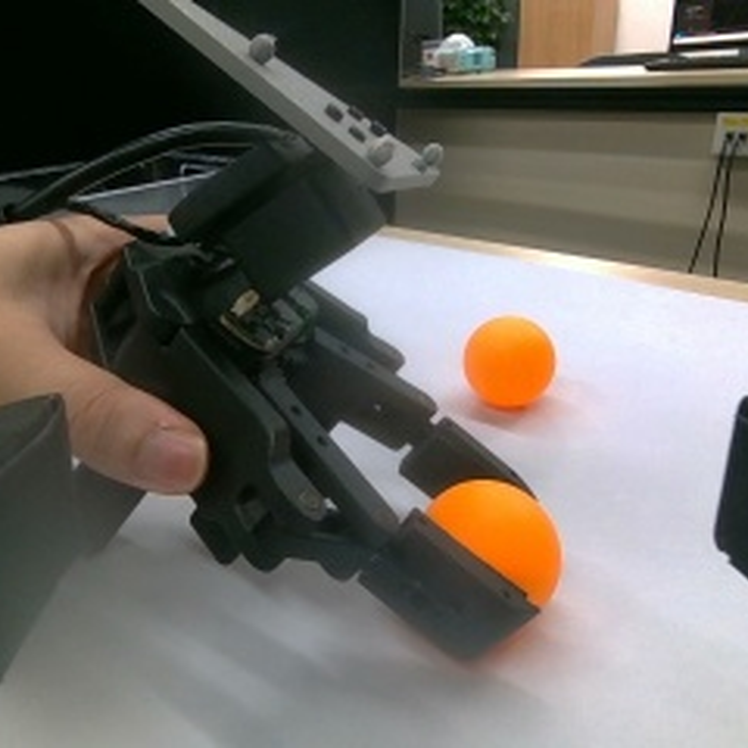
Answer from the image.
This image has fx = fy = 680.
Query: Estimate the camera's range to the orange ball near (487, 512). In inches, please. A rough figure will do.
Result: About 7 in
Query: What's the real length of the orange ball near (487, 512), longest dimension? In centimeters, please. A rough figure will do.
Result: About 3 cm
